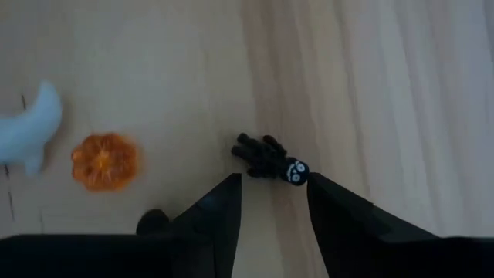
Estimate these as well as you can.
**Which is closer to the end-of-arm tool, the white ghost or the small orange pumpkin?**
small orange pumpkin

